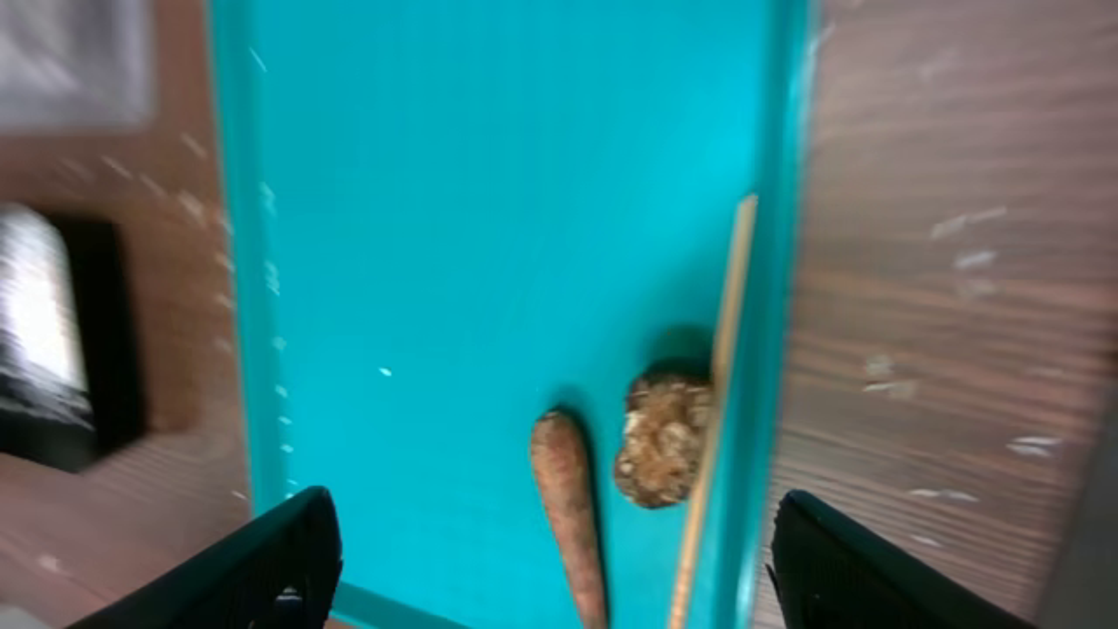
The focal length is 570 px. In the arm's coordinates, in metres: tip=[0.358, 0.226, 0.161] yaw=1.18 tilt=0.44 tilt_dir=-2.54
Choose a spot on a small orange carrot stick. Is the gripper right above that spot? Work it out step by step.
Small orange carrot stick: at (561, 469)
Spot straight below the gripper: (697, 326)
Gap right in the image ≈ -0.054 m
Gap up in the image ≈ -0.066 m
Image right, in the arm's axes = (cos(yaw), sin(yaw)) = (cos(1.18), sin(1.18)) = (0.381, 0.925)
Image up, in the arm's axes = (-sin(yaw), cos(yaw)) = (-0.925, 0.381)
Move = gap right × image right + gap up × image up = -0.054 × (0.381, 0.925) + (-0.066) × (-0.925, 0.381) = (0.040, -0.075) m
New position = tip + move = (0.358, 0.226) + (0.040, -0.075) = (0.398, 0.151) m
Distance to move = √(0.040² + (-0.075)²) = 0.085 m
Lined up (within 0.02 m)? 0.085 ≥ 0.02, so no
